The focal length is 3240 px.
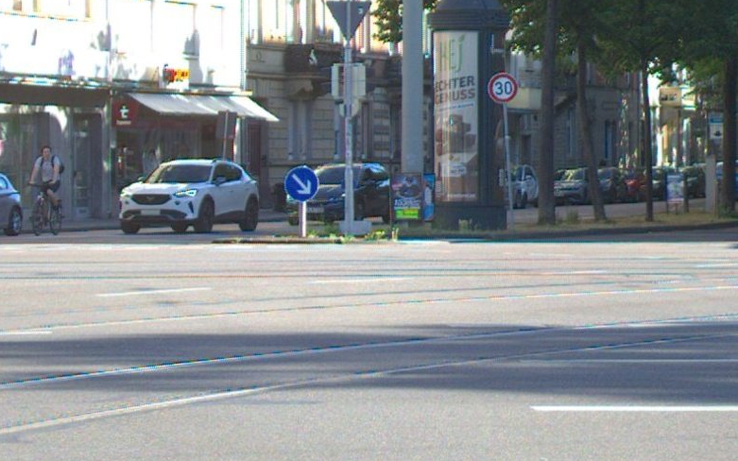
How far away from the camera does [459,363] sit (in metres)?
19.9

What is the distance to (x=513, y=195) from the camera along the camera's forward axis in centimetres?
6520

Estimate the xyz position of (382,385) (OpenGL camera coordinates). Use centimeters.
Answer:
(8, -87, -1827)

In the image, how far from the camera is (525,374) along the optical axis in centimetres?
1908

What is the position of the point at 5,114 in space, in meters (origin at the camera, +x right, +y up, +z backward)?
(-8.90, 2.81, -79.36)

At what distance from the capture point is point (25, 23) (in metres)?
80.0

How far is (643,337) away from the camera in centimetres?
2247

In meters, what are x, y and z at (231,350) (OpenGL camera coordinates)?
(-0.89, -0.77, -21.20)

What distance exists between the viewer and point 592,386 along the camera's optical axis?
60.5ft

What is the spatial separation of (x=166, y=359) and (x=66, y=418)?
4.09 meters

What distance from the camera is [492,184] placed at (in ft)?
213

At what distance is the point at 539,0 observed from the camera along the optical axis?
240 ft

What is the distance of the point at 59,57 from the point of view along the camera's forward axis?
79.9 meters
